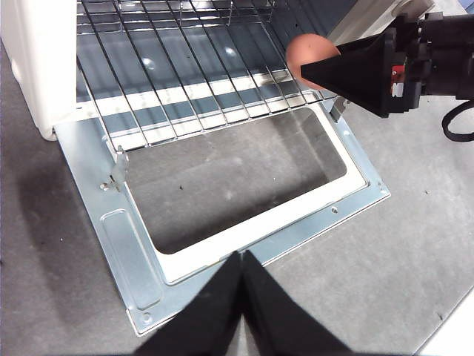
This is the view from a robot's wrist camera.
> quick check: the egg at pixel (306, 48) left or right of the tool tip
Hmm, right.
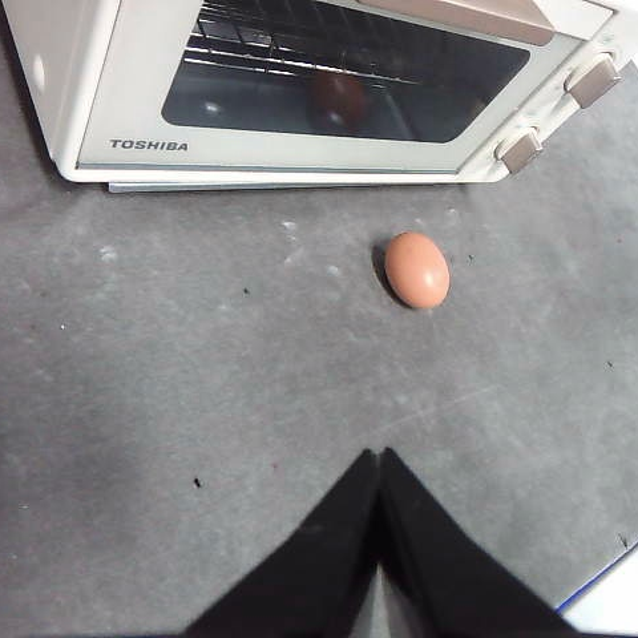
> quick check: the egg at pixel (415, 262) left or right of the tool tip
Hmm, right.
